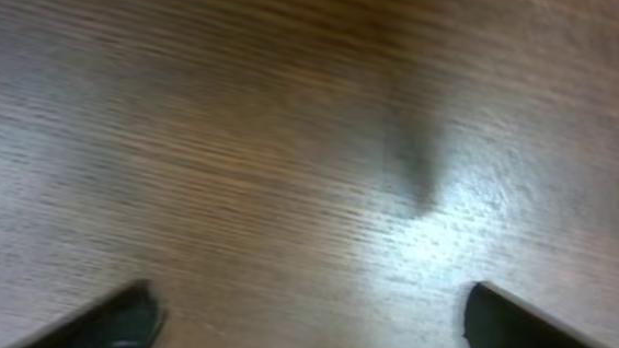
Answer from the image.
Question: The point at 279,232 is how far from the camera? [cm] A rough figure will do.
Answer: It's about 11 cm away.

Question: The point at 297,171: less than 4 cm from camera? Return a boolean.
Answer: false

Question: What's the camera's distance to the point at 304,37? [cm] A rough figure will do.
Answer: About 9 cm from the camera.

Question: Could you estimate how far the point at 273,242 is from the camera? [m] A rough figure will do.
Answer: It's roughly 0.12 m from the lens.

